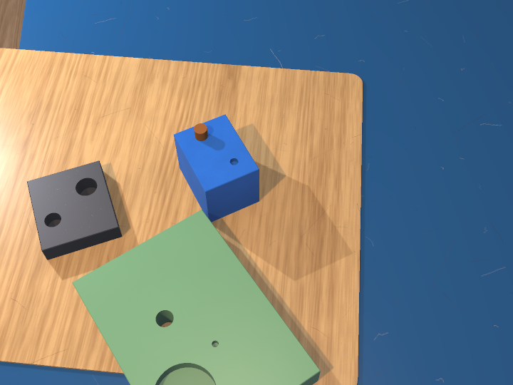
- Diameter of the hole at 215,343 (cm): 0.5
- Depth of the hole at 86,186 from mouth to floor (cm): 1.5
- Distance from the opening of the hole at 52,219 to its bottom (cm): 1.1
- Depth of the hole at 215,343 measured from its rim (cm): 0.5
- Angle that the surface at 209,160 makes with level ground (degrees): 0
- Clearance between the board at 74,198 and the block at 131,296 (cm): 2.8
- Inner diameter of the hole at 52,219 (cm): 1.4
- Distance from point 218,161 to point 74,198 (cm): 12.7
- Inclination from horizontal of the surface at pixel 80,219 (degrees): 0
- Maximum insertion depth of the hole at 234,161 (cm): 0.4
